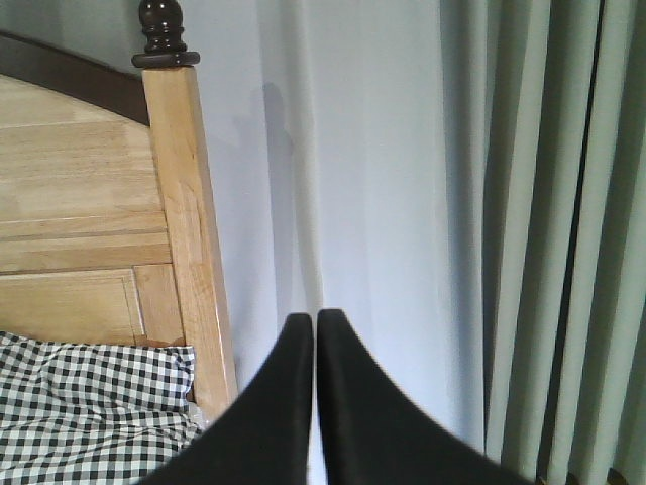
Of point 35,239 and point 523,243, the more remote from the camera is point 523,243.
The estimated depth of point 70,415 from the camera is 28 inches.
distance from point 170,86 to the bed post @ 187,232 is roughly 8 inches
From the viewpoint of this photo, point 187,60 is 27 inches away.
